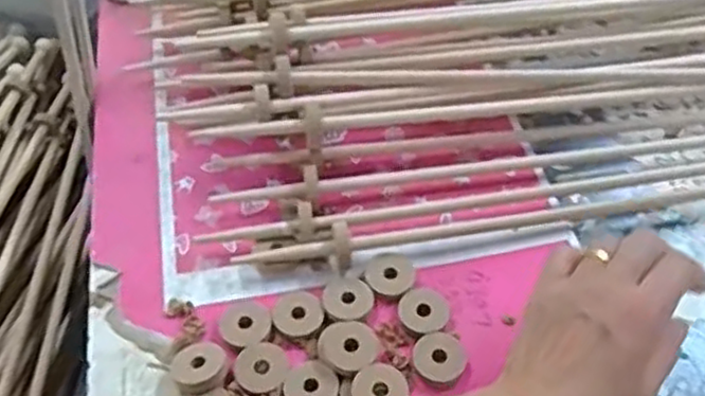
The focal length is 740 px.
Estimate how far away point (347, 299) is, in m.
0.515
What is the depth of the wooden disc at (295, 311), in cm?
51.2
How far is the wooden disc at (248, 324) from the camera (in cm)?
50.8
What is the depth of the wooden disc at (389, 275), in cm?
53.2
